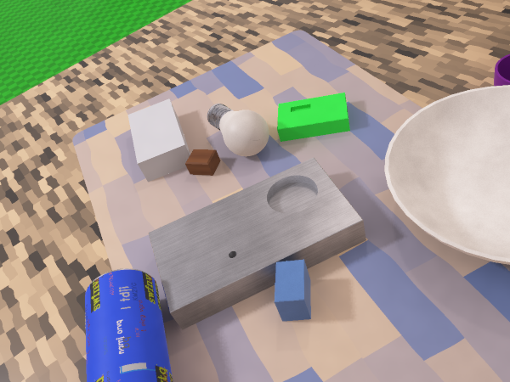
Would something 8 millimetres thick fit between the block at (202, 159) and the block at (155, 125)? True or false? False
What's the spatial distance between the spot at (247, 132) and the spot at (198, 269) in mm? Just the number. 149
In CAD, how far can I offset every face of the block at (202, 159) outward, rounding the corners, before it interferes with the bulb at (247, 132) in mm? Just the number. 11
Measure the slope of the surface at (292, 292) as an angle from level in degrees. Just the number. 0
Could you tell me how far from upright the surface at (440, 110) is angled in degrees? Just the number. 30
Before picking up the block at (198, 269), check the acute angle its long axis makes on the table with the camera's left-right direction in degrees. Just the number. 21
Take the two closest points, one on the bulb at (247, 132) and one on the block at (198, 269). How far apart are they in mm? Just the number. 53
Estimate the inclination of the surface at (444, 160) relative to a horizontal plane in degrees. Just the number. 27
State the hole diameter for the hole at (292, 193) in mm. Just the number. 44
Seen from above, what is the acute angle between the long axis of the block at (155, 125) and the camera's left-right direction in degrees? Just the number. 73
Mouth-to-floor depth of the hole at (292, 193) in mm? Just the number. 9
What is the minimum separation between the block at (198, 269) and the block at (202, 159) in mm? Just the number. 63
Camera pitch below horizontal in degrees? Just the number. 43
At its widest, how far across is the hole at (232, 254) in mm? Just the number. 7
